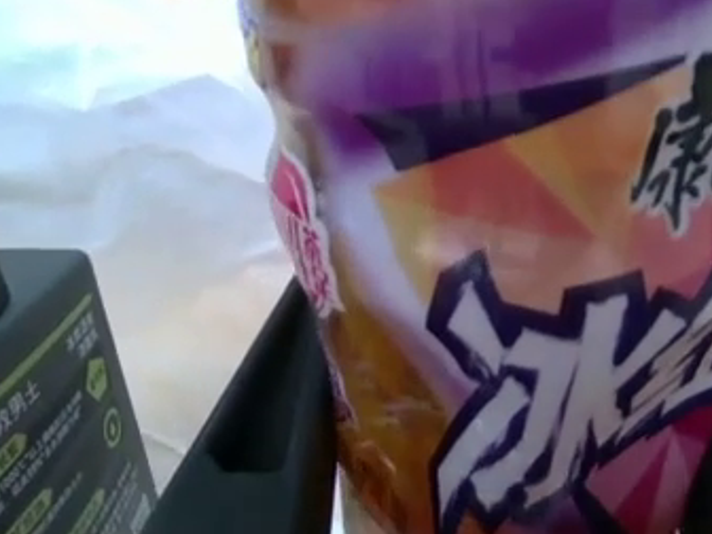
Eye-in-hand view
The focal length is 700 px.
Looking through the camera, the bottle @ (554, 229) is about 2.3 inches away.
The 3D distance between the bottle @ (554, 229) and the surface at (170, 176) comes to 6.3 inches.
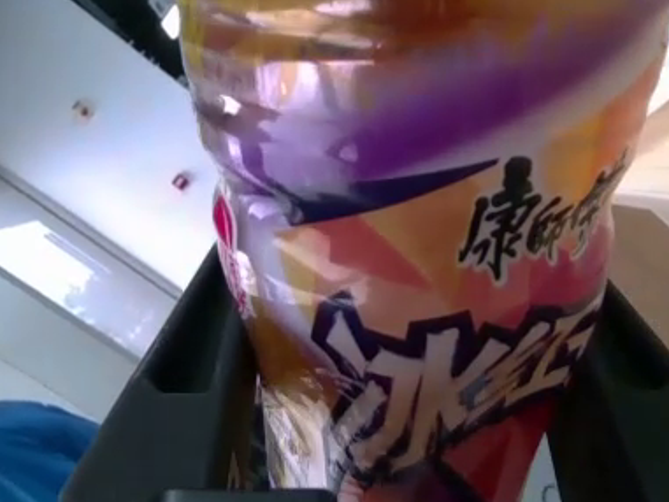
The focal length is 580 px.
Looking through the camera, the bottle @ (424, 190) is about 2.5 inches away.
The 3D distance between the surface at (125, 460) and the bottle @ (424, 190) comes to 1.9 inches.
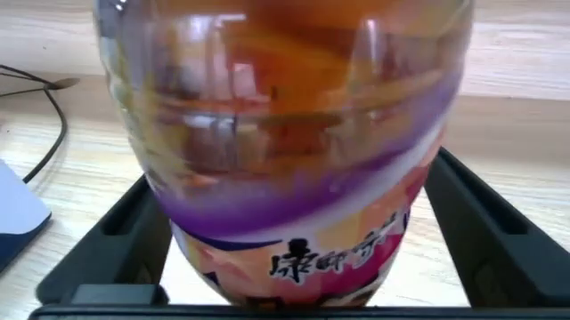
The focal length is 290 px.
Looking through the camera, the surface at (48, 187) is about 10.9 inches away.
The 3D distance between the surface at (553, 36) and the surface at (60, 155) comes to 20.5 inches.
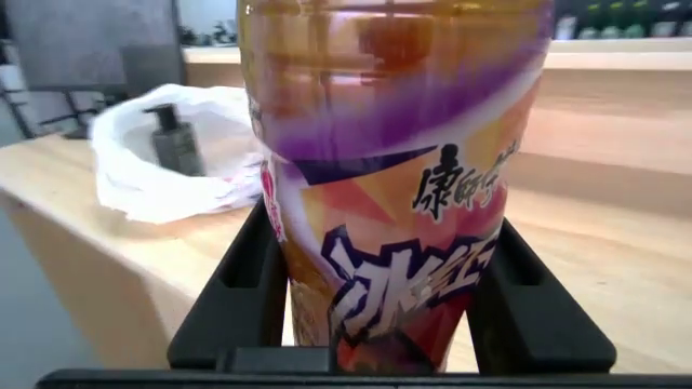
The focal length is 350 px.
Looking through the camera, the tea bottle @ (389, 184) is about 2.5 inches away.
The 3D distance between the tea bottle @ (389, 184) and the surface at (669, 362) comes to 12.1 inches.
